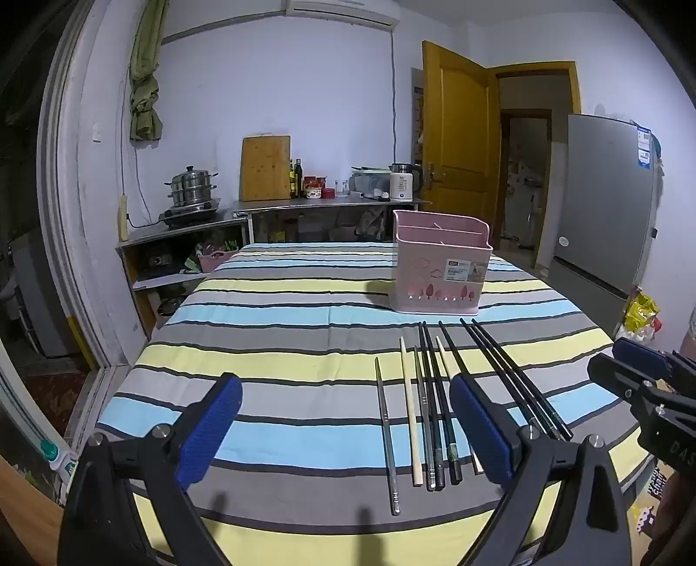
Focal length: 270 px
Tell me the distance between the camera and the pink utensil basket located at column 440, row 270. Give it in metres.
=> 0.36 m
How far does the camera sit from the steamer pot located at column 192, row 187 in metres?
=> 1.16 m
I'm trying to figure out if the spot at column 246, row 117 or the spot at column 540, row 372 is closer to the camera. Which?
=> the spot at column 540, row 372
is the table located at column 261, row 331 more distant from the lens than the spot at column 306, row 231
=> no
